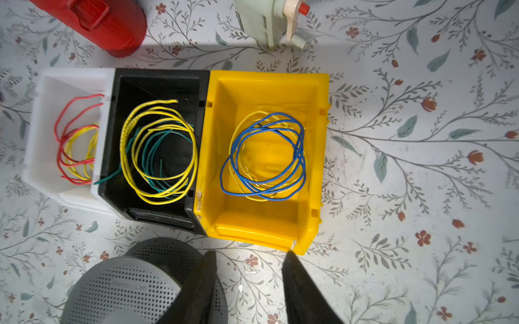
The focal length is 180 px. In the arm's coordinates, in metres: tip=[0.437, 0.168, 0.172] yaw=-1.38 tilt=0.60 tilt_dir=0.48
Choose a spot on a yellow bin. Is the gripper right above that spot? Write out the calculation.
Yellow bin: at (253, 227)
Spot straight below the gripper: (270, 210)
Error right in the picture ≈ -0.018 m
Error up in the picture ≈ -0.013 m
Picture right, in the arm's axes = (cos(yaw), sin(yaw)) = (cos(-1.38), sin(-1.38)) = (0.190, -0.982)
Picture up, in the arm's axes = (-sin(yaw), cos(yaw)) = (0.982, 0.190)
Move = error right × picture right + error up × picture up = -0.018 × (0.190, -0.982) + (-0.013) × (0.982, 0.190) = (-0.016, 0.015) m
Goal = tip + move = (0.437, 0.168) + (-0.016, 0.015) = (0.421, 0.183) m
Length of the move = √((-0.016)² + 0.015²) = 0.022 m
Lined up (within 0.02 m)? 0.022 ≥ 0.02, so no
